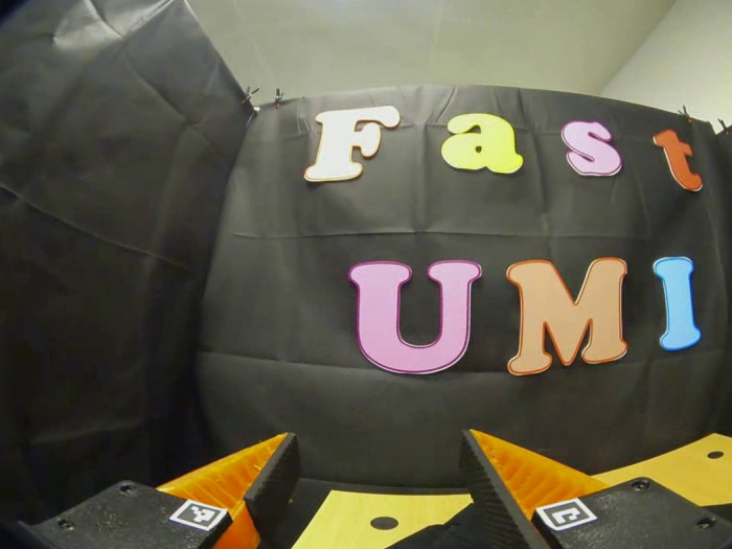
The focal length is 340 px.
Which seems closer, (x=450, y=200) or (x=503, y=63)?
(x=450, y=200)

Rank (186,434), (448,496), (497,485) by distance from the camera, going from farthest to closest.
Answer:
1. (186,434)
2. (448,496)
3. (497,485)

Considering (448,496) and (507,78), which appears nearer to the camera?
(448,496)

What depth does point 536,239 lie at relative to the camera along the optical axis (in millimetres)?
705

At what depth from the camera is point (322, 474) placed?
65.1cm

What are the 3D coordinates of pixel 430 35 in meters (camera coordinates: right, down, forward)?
(0.360, -1.641, 1.464)

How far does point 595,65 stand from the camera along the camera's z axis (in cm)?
132.7

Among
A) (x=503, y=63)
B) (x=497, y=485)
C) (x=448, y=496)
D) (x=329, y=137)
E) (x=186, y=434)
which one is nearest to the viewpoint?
(x=497, y=485)

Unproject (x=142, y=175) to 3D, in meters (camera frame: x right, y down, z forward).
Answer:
(-0.448, -0.223, 0.523)

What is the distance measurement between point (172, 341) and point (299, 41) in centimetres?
208.2

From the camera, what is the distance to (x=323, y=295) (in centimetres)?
78.6

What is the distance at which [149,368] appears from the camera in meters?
0.559

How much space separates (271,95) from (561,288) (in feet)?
3.977

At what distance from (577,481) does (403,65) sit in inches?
93.32

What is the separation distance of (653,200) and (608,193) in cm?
16.7

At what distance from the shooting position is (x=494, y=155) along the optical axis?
30.72 inches

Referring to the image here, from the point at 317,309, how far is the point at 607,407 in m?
0.765

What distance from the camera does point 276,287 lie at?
0.819 meters

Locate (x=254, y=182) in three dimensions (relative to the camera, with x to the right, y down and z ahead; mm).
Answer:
(-341, -316, 932)

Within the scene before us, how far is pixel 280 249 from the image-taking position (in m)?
0.848

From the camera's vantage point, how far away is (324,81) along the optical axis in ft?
6.474

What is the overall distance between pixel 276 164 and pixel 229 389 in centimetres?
73.5
